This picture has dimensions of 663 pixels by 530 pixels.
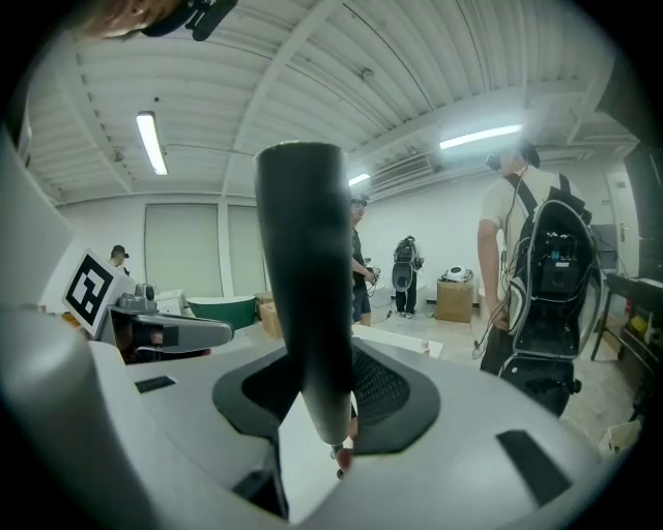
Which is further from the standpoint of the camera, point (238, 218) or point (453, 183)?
point (238, 218)

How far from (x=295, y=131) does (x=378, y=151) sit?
4.402 ft

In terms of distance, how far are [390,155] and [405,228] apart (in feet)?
5.58

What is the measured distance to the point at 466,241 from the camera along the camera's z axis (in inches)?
99.24

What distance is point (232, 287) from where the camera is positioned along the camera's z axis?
3.37 meters

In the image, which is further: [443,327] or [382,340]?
[443,327]

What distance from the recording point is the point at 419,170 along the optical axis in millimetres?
2518

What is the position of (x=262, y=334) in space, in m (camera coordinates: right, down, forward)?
(-1.198, 1.352, 2.567)

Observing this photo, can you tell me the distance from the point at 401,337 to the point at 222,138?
10.699 ft

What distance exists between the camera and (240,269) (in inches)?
140.89

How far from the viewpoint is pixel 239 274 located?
3.56 metres

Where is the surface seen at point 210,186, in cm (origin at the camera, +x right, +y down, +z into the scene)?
(-267.5, -168.6, 286.5)

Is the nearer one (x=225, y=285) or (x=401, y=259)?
(x=401, y=259)

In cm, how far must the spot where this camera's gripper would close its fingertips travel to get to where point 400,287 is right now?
253.2

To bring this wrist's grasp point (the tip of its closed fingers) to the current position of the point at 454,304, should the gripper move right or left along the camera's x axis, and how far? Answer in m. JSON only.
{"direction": "right", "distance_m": 2.116}

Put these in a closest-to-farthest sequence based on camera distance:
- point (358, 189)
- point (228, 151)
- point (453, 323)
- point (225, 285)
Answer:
point (228, 151)
point (453, 323)
point (225, 285)
point (358, 189)

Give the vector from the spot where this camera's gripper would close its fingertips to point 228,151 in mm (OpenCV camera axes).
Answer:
(-1492, -1694, 1716)

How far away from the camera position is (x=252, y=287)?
3757mm

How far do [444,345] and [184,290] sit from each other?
4799 millimetres

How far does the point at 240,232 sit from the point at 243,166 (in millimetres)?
1647

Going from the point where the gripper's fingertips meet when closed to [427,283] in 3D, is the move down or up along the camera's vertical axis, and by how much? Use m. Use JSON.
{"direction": "down", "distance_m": 0.463}

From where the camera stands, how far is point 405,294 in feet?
8.89

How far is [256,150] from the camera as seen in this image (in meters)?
2.17

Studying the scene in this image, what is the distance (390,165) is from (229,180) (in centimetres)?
325.3

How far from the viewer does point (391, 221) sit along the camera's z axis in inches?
148.98

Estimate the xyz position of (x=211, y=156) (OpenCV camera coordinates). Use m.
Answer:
(-2.009, -1.797, 2.021)

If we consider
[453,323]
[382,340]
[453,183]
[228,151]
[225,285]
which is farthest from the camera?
[225,285]
